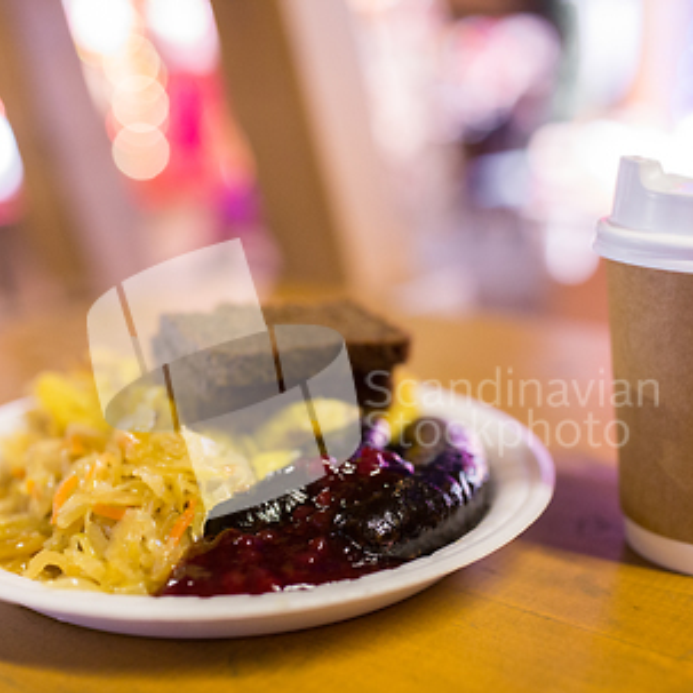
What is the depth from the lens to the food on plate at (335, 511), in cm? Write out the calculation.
Opposite edges: (164, 595), (475, 438)
True span parallel to the image plane ≈ 11.5 cm
Apparent span = √((475 - 164)² + (595 - 438)²) = 348 px
Focal length ≈ 990 px
Depth = focal length · true span / apparent span = 990 · 11.5 / 348 = 32.7 cm
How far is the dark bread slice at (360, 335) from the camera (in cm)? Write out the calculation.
Opposite edges: (270, 304), (383, 409)
True span parallel to the image plane ≈ 6.2 cm
Apparent span = √((383 - 270)² + (409 - 304)²) = 154 px
Depth = focal length · true span / apparent span = 990 · 6.2 / 154 = 39.9 cm
